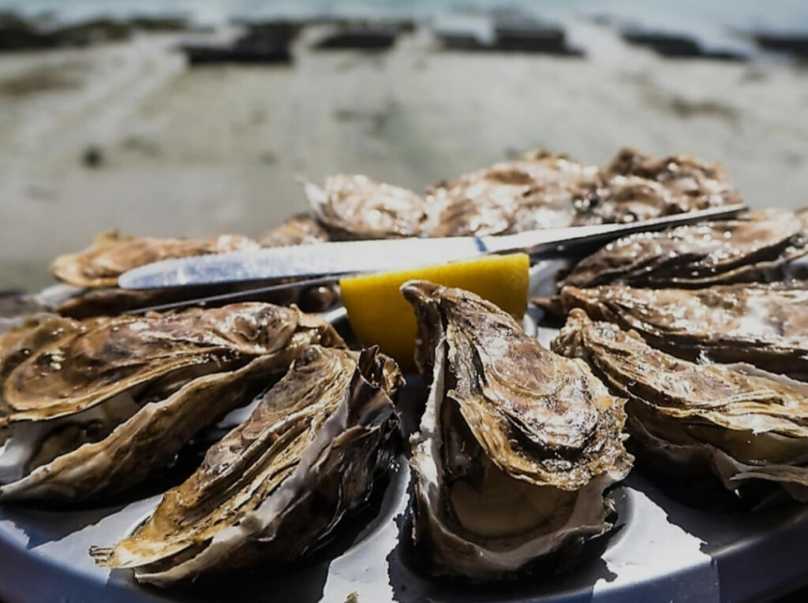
- which farther the open oyster at x=274, y=474 vs the lemon wedge: The lemon wedge
- the knife longest visible dimension: 0.21 m
- the knife camera range: 0.39 m
- 3D distance between the knife at x=384, y=252 and the lemon wedge at x=399, y=316: 0.03 m
